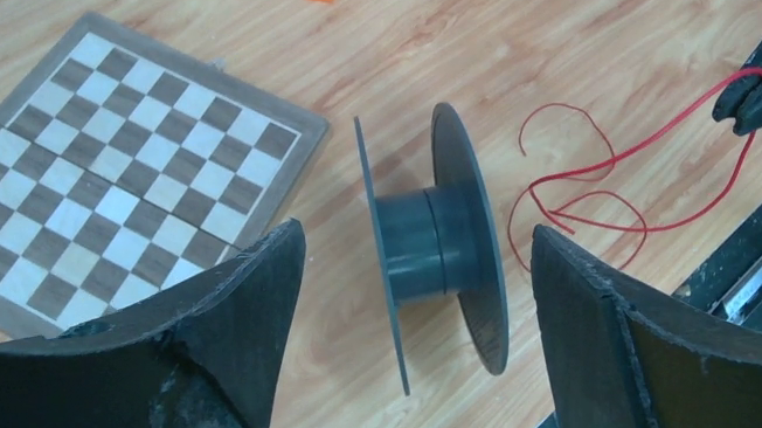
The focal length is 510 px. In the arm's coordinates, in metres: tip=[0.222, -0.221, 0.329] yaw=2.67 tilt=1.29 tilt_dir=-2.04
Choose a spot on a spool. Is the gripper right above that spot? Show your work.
Spool: at (434, 221)
Where the gripper would land: (409, 334)
Error right in the image ~ 0.015 m
Error up in the image ~ 0.060 m
Image right, in the arm's axes = (cos(yaw), sin(yaw)) = (cos(2.67), sin(2.67)) = (-0.891, 0.454)
Image up, in the arm's axes = (-sin(yaw), cos(yaw)) = (-0.454, -0.891)
Move = error right * image right + error up * image up = 0.015 * (-0.891, 0.454) + 0.060 * (-0.454, -0.891) = (-0.041, -0.047) m
New position = tip + move = (0.222, -0.221) + (-0.041, -0.047) = (0.181, -0.268) m
Length of the move = sqrt((-0.041)**2 + (-0.047)**2) = 0.062 m
Lined up (within 0.02 m)? 0.062 >= 0.02, so no
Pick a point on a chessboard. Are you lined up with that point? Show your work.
Chessboard: at (124, 174)
Where the gripper would land: (409, 334)
Error right in the image ~ -0.262 m
Error up in the image ~ 0.131 m
Image right, in the arm's axes = (cos(yaw), sin(yaw)) = (cos(2.67), sin(2.67)) = (-0.891, 0.454)
Image up, in the arm's axes = (-sin(yaw), cos(yaw)) = (-0.454, -0.891)
Move = error right * image right + error up * image up = -0.262 * (-0.891, 0.454) + 0.131 * (-0.454, -0.891) = (0.174, -0.236) m
New position = tip + move = (0.222, -0.221) + (0.174, -0.236) = (0.396, -0.457) m
Length of the move = sqrt(0.174**2 + (-0.236)**2) = 0.293 m
Lined up (within 0.02 m)? 0.293 >= 0.02, so no
